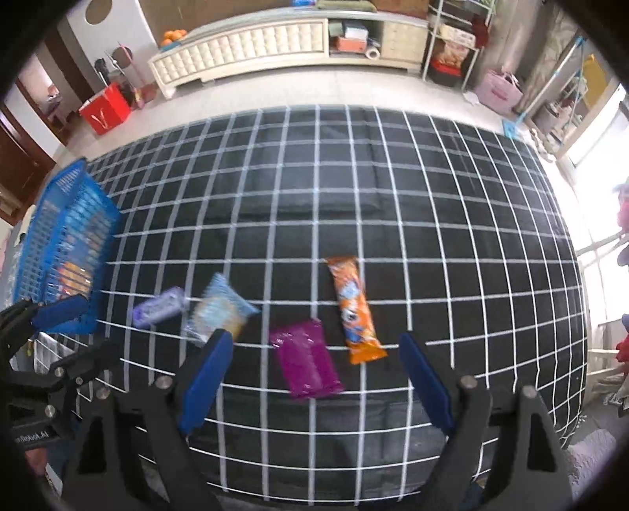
Input: From this vantage point, how far off is the surface at (484, 264)?
[A] 25.2 cm [B] 39.0 cm
Output: [A]
Input: What depth would a depth sensor at the camera report for the surface at (402, 425)?
[A] 20.3 cm [B] 5.0 cm [C] 10.1 cm [D] 2.5 cm
Output: [A]
Input: How much deeper does the surface at (164, 113) sit in the image than the surface at (379, 113)?
[A] 251.9 cm [B] 112.2 cm [C] 74.9 cm [D] 168.1 cm
Output: [C]
Input: How far away does the surface at (275, 198) sit from the point where this was shot?
[A] 29.2 cm [B] 16.6 cm
Output: [A]
Input: I want to know how far the surface at (218, 283) is from the camera.
[A] 25.2 cm [B] 45.8 cm
Output: [A]
Input: If I'm looking through this camera, how far away is the surface at (363, 355)?
[A] 22.3 cm [B] 41.4 cm [C] 76.9 cm
Output: [A]
